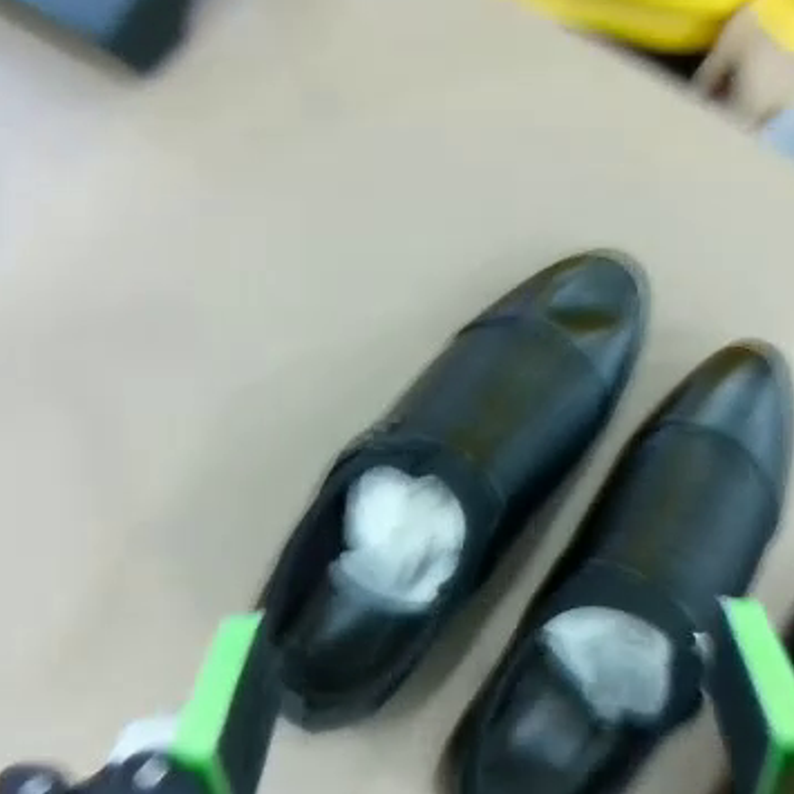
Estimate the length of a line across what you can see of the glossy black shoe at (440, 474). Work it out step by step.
Actual size ~ 7.2 cm
Opposite edges: (379, 425), (515, 533)
Apparent size = sqrt((515 - 379)**2 + (533 - 425)**2) = 174 px
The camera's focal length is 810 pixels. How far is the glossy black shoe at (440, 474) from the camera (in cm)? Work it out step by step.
Depth = focal length * actual size / apparent size = 810 * 7.2 / 174 = 33.5 cm
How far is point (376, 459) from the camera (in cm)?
31.8
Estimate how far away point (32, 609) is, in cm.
38.2
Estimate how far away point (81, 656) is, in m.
0.38
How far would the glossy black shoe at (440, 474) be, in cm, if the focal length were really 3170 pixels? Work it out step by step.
Depth = focal length * actual size / apparent size = 3170 * 7.2 / 174 = 131.2 cm
